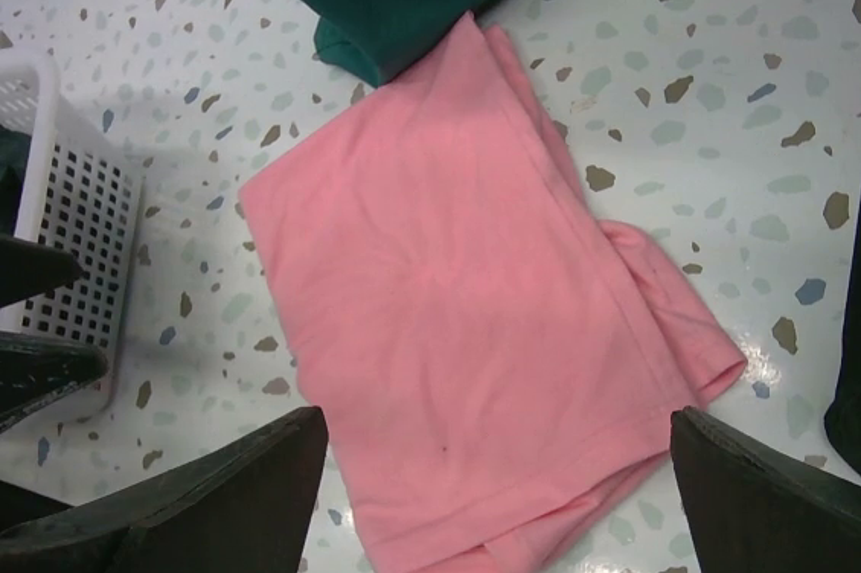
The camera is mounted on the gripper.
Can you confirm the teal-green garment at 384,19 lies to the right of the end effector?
Nope.
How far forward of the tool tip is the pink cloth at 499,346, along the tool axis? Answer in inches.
5.3
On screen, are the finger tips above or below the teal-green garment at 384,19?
Below.
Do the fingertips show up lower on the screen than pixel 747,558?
Nope.
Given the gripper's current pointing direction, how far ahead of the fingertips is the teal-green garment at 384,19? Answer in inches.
11.5
